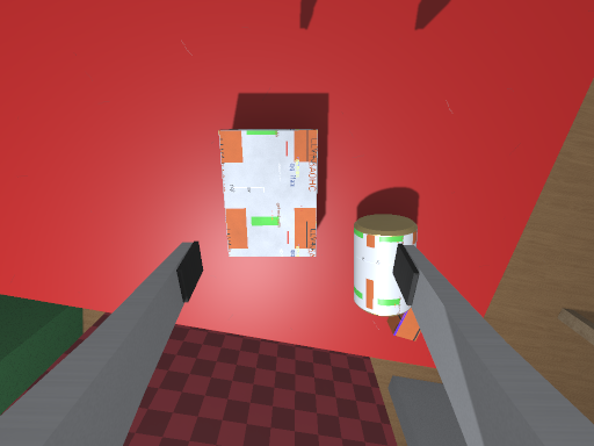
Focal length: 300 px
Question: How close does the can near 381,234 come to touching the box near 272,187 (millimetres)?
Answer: 48

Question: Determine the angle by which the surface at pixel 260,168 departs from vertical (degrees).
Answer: 90

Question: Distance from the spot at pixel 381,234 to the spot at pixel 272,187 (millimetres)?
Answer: 130

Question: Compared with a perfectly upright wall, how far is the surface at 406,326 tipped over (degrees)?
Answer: 89

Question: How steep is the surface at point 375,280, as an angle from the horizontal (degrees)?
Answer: 30

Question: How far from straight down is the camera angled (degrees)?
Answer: 18

